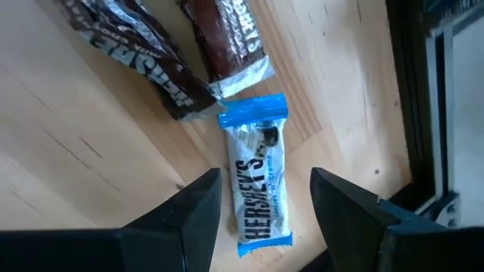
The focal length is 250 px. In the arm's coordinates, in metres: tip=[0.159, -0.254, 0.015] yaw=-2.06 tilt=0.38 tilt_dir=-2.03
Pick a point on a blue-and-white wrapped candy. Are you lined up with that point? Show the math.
Blue-and-white wrapped candy: at (255, 181)
Spot straight below the gripper: (259, 166)
Gap right in the image ≈ -0.002 m
Gap up in the image ≈ -0.008 m
Image right, in the arm's axes = (cos(yaw), sin(yaw)) = (cos(-2.06), sin(-2.06)) = (-0.470, -0.883)
Image up, in the arm's axes = (-sin(yaw), cos(yaw)) = (0.883, -0.470)
Move = gap right · image right + gap up · image up = -0.002 · (-0.470, -0.883) + (-0.008) · (0.883, -0.470) = (-0.006, 0.006) m
New position = tip + move = (0.159, -0.254) + (-0.006, 0.006) = (0.153, -0.248) m
Distance to move = √((-0.006)² + 0.006²) = 0.008 m
Lined up (within 0.02 m)? 0.008 < 0.02, so yes
